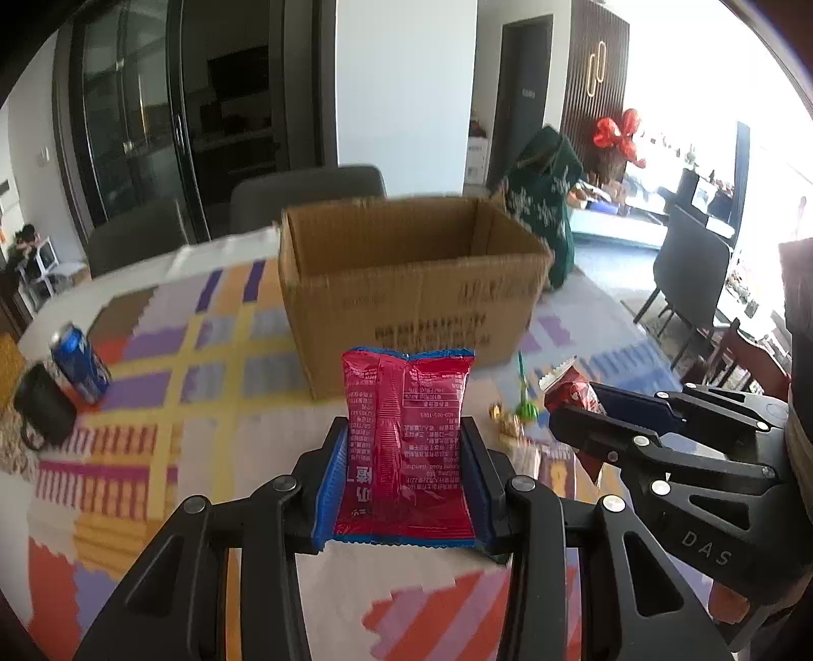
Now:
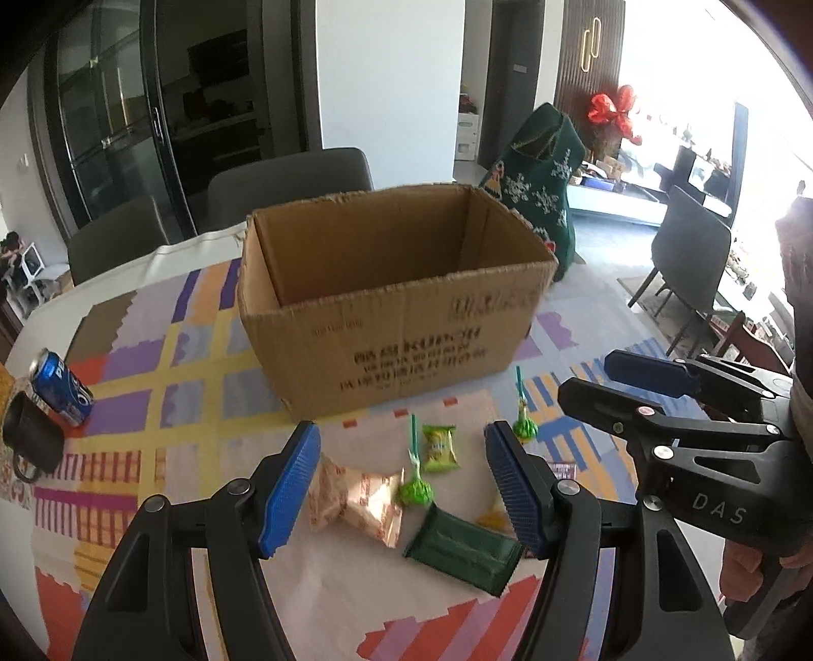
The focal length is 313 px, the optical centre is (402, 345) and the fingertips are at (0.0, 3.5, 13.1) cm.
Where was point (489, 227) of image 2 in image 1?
[493, 230]
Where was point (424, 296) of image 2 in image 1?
[438, 277]
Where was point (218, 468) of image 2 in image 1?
[235, 442]
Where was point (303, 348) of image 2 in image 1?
[333, 318]
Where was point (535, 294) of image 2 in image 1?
[533, 285]
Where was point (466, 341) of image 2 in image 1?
[473, 326]
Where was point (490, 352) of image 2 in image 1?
[494, 339]
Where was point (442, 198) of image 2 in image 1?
[453, 206]
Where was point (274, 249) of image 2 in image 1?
[302, 242]
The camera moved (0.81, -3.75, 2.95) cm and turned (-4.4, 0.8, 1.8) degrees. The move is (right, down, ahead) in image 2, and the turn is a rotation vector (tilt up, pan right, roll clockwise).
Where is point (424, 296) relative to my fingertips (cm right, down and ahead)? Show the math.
In image 1: (438, 277)
Lens distortion: small
Without the rotation = (438, 277) rotated by (4.4, -0.8, -1.8) degrees = (432, 250)
Parallax in y = 250 - 296 = -46 px
Pixels from centre = 250 - 345 = -95 px
Depth = (focal length * move down - pixels from centre * move ahead) / parallax = (313 * (-3.75) - (-95) * 2.95) / (-46) = (-1173.75 - (-280.25)) / (-46) = -893.5 / (-46) = 19.4 cm
Right of the camera = (x - centre x) * depth / focal length = (424 - 402) * 19.4 / 313 = 1.4 cm
Down from the camera = (y - centre y) * depth / focal length = (296 - 345) * 19.4 / 313 = -3.0 cm
Offset = (right, down, depth) - fingertips = (1.4, -3.0, 19.4) - (0.0, 3.5, 13.1) = (1.4, -6.5, 6.3) cm
Between the fingers? no
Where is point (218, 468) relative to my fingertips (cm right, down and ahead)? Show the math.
In image 1: (235, 442)
Lens distortion: too large to triangulate
Depth ~ 24.3 cm
Right of the camera ~ -17.5 cm
Down from the camera ~ 11.7 cm
Offset = (right, down, depth) - fingertips = (-17.5, 11.7, 24.3) - (0.0, 3.5, 13.1) = (-17.5, 8.2, 11.2) cm
Between the fingers? no
